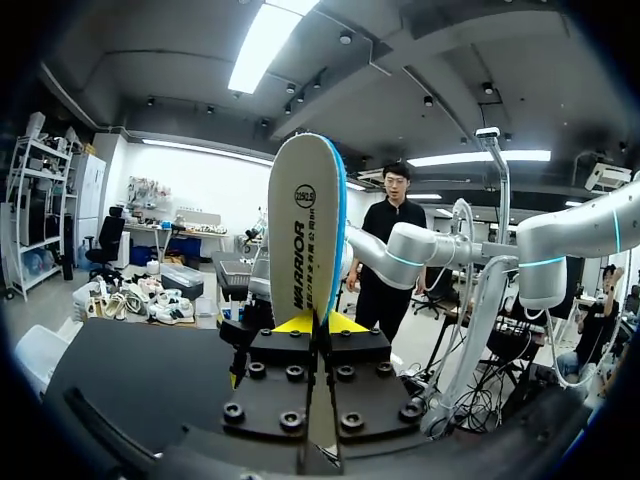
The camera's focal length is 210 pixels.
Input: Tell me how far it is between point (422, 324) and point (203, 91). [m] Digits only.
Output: 5.47
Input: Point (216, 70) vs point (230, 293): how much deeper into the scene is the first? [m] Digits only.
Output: 1.02
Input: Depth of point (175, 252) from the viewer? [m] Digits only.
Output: 3.61
